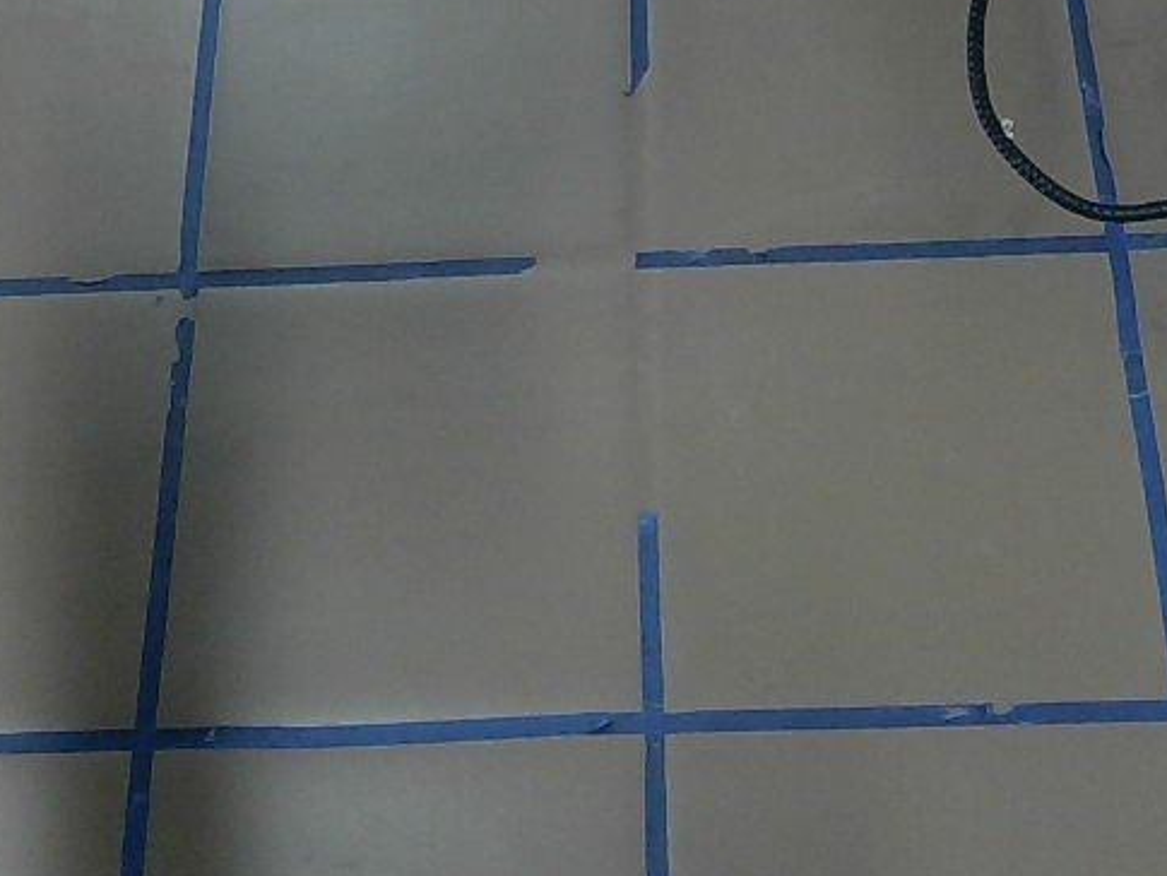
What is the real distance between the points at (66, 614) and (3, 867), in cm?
11.9
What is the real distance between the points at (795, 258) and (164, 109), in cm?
36.1
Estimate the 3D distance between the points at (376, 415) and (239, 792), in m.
0.194
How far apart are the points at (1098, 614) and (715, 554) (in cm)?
18.3
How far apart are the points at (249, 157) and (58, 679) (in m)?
0.291
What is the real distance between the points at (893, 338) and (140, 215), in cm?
40.8
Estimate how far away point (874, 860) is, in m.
0.758
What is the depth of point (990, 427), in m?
0.834
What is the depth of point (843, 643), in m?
0.796
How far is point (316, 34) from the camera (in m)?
0.951
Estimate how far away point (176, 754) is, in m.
0.794
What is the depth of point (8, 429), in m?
0.864
